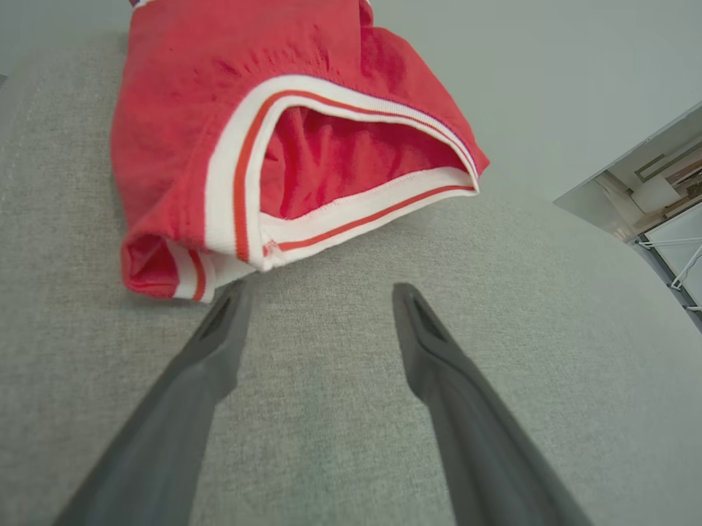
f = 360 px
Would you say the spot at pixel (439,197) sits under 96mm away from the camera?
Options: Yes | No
No
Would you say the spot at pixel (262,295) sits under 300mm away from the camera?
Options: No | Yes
Yes
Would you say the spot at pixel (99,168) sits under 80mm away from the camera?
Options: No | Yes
No
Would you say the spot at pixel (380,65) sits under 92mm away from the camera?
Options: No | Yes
No
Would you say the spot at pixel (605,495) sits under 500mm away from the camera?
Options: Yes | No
Yes
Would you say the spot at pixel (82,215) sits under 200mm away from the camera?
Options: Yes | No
Yes
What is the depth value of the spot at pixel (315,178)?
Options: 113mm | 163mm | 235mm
163mm
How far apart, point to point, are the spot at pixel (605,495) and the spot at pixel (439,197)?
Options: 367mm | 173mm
173mm
